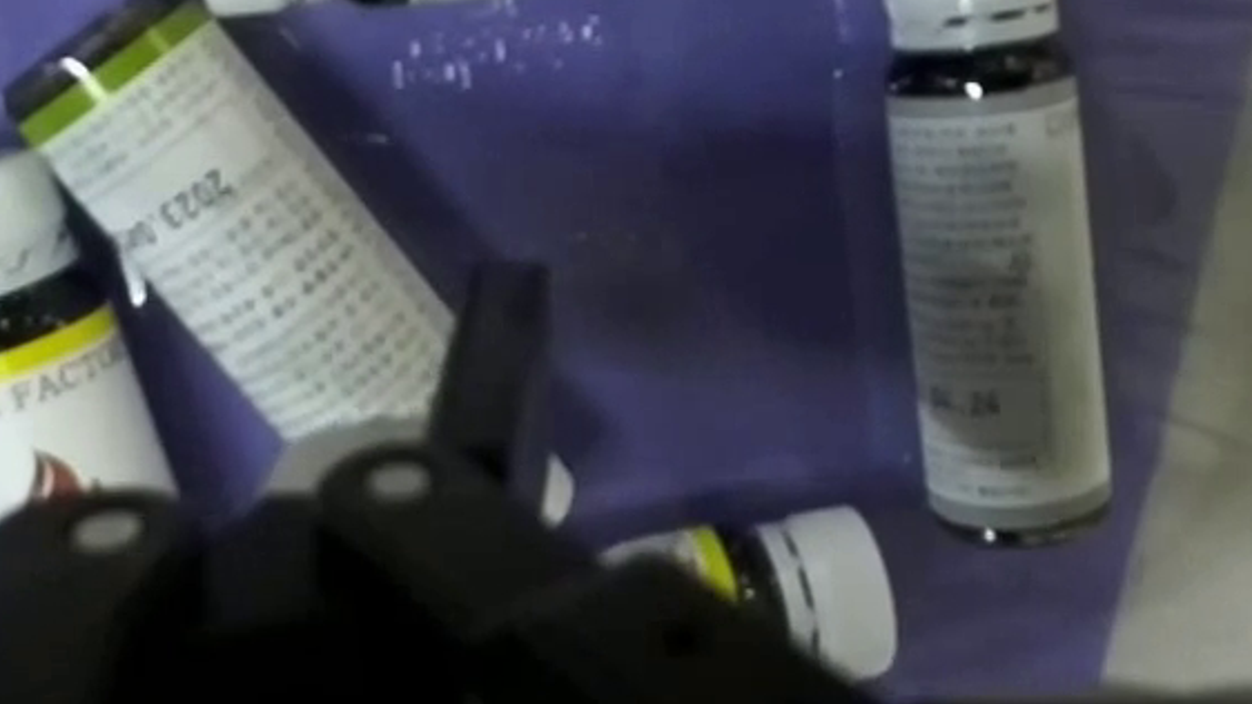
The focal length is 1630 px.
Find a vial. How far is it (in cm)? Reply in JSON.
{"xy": [981, 79], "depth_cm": 20.6}
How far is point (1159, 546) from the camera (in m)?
0.243
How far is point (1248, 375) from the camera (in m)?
0.243
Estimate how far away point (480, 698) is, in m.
0.097
